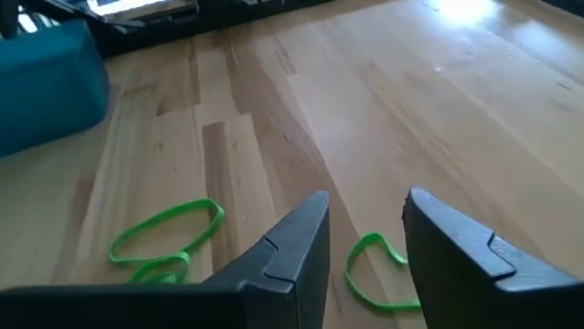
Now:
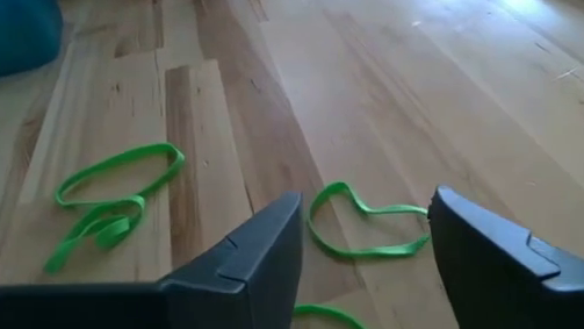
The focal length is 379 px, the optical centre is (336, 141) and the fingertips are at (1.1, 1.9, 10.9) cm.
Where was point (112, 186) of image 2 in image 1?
[158, 243]
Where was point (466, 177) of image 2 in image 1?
[499, 222]
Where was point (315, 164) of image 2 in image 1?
[349, 215]
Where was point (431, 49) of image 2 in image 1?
[455, 94]
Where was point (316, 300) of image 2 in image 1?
out of view
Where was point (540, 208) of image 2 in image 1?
[574, 251]
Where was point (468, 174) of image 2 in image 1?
[501, 220]
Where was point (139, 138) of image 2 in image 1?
[182, 195]
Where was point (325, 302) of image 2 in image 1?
out of view
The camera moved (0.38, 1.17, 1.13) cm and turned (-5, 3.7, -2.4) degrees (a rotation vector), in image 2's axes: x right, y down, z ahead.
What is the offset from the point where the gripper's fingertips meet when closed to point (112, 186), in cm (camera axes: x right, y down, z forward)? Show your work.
Same point in image 1: (158, 243)
Lens distortion: small
With the camera's turn undone = (158, 243) rotated by (5, -3.7, 2.4) degrees = (127, 203)
Parallax in y = 203 - 186 = 17 px
Pixels from centre = 203 - 141 = 62 px
Depth = (focal length * move down - pixels from centre * move ahead) / parallax = (379 * 1.17 - 62 * 1.13) / 17 = (443.43 - 70.06) / 17 = 373.37 / 17 = 22.0 cm
Right of the camera ≈ -13.2 cm
Down from the camera ≈ 2.7 cm
Offset = (right, down, depth) - fingertips = (-13.2, 2.7, 22.0) - (1.1, 1.9, 10.9) = (-14.3, 0.8, 11.1) cm
Between the fingers? no
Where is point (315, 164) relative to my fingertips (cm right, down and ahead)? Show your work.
Same point in image 1: (349, 215)
Lens distortion: small
With the camera's turn undone = (349, 215) rotated by (5, -3.7, 2.4) degrees = (322, 181)
Parallax in y = 181 - 164 = 17 px
Pixels from centre = 181 - 141 = 40 px
Depth = (focal length * move down - pixels from centre * move ahead) / parallax = (379 * 1.17 - 40 * 1.13) / 17 = (443.43 - 45.2) / 17 = 398.23 / 17 = 23.4 cm
Right of the camera = (x - centre x) * depth / focal length = (315 - 336) * 23.4 / 379 = -1.3 cm
Down from the camera = (y - centre y) * depth / focal length = (164 - 141) * 23.4 / 379 = 1.4 cm
Offset = (right, down, depth) - fingertips = (-1.3, 1.4, 23.4) - (1.1, 1.9, 10.9) = (-2.4, -0.5, 12.5) cm
Between the fingers? no
